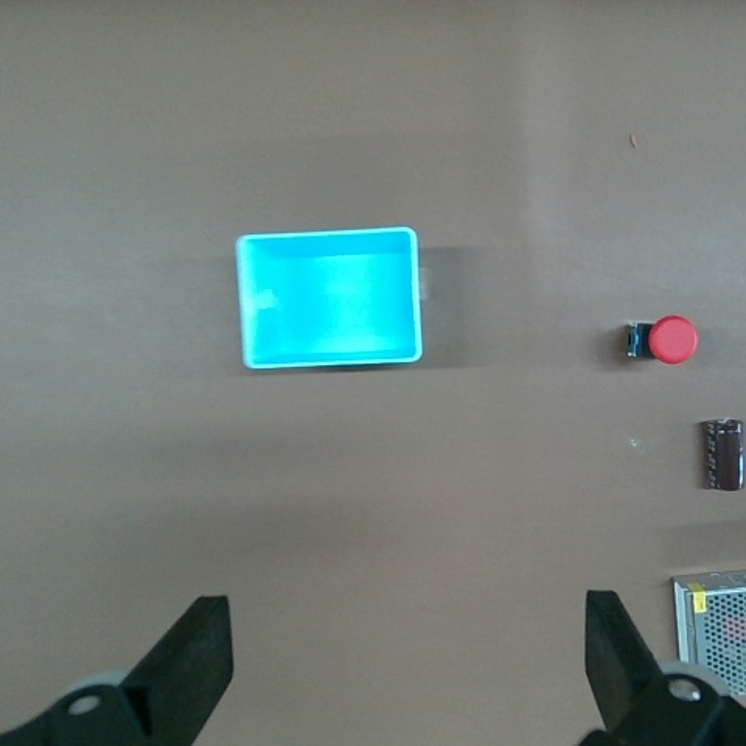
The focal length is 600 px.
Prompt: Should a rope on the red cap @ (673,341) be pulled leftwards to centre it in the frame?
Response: yes

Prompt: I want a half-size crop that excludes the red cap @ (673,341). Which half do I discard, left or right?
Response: right

